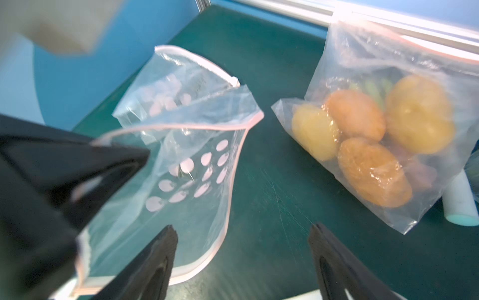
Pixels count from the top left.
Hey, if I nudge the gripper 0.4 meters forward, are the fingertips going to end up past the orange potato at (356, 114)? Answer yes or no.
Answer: yes
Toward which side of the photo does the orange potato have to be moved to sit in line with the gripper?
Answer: left
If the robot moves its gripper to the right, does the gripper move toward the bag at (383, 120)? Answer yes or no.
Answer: yes
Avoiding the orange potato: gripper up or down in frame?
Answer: down
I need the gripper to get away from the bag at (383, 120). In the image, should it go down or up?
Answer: down
